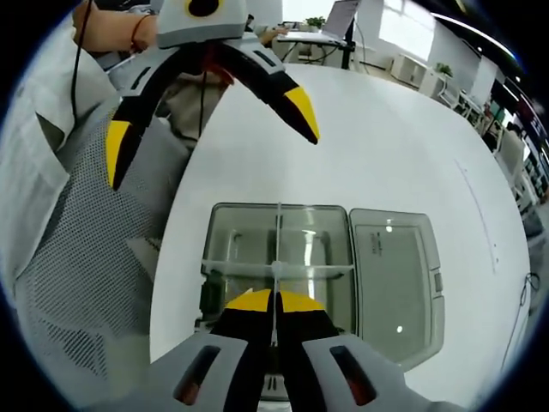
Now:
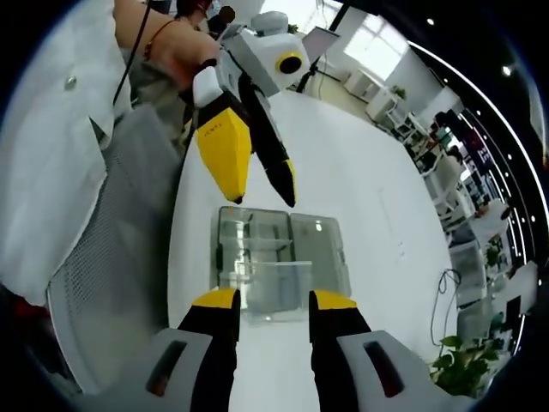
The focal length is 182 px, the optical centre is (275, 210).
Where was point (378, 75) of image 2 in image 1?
[419, 56]
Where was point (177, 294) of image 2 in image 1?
[163, 333]
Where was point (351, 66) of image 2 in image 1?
[391, 52]
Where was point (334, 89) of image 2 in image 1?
[383, 78]
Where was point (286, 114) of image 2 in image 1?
[331, 87]
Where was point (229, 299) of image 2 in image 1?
on the gripper
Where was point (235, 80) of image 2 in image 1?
moved
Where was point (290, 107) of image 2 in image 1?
[335, 81]
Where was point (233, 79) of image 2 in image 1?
moved
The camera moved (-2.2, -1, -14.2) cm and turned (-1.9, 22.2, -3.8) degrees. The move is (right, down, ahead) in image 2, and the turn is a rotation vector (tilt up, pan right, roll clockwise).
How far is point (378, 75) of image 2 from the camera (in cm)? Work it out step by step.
Same point in image 1: (419, 56)
Lens distortion: too large to triangulate
Depth by eye ≈ 332.1 cm
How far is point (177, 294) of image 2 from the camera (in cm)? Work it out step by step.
Same point in image 1: (163, 333)
Lens distortion: too large to triangulate
Depth by eye ≈ 22.2 cm
